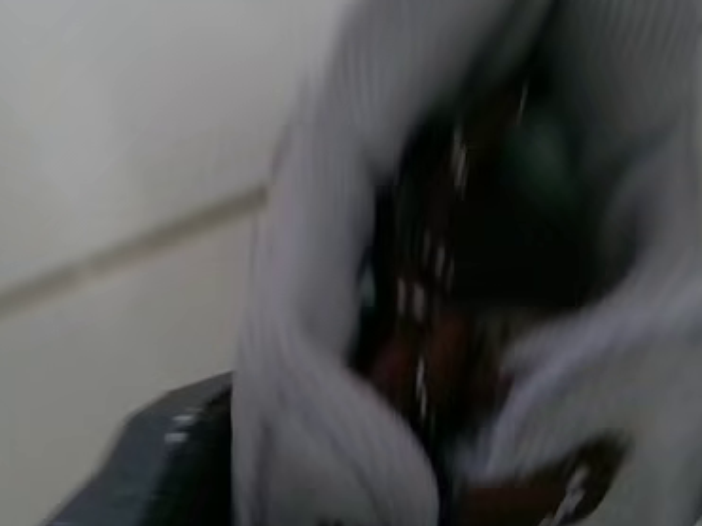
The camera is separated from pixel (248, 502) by 6.8 cm.
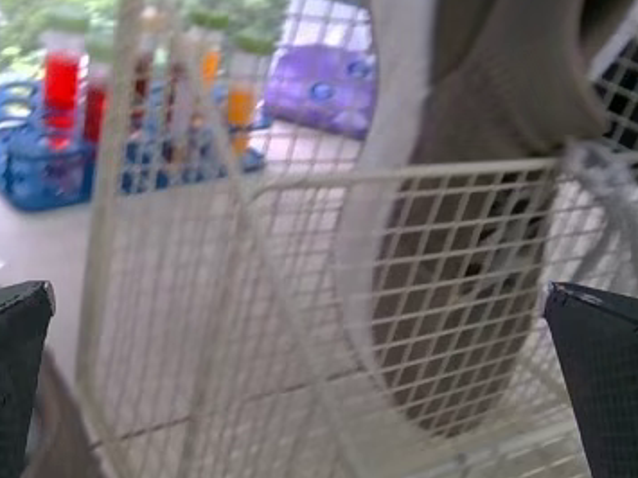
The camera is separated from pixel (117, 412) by 31.9 cm.
